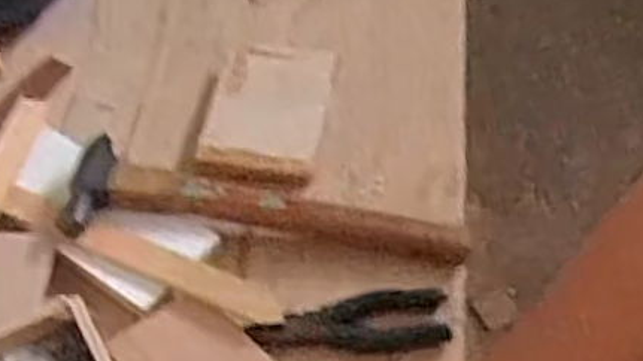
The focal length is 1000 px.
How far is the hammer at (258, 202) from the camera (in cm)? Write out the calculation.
Opposite edges: (63, 202), (466, 232)
Real size across the line of sight ≈ 30.5 cm
Apparent size = √((466 − 63)² + (232 − 202)²) = 404 px
Distance = focal length × real size ÷ apparent size = 1000 × 30.5 ÷ 404 = 75.5 cm
